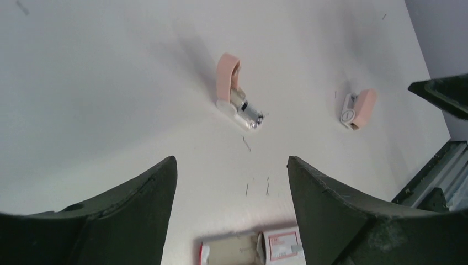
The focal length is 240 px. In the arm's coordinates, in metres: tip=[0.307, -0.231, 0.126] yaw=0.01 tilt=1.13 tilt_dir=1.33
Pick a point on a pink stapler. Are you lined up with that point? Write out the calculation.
Pink stapler: pixel (233, 104)
Where the gripper would land if it went straight down: (181, 168)
Error right in the picture ≈ 0.051 m
Error up in the picture ≈ 0.071 m
Picture right, in the arm's axes = (cos(yaw), sin(yaw)) = (cos(0.01), sin(0.01)) = (1.000, 0.010)
Picture up, in the arm's axes = (-sin(yaw), cos(yaw)) = (-0.010, 1.000)
Move = error right × picture right + error up × picture up = 0.051 × (1.000, 0.010) + 0.071 × (-0.010, 1.000) = (0.050, 0.072) m
Goal = tip + move = (0.307, -0.231) + (0.050, 0.072) = (0.357, -0.159) m
Length of the move = √(0.050² + 0.072²) = 0.088 m
Lined up (within 0.02 m)? 0.088 ≥ 0.02, so no
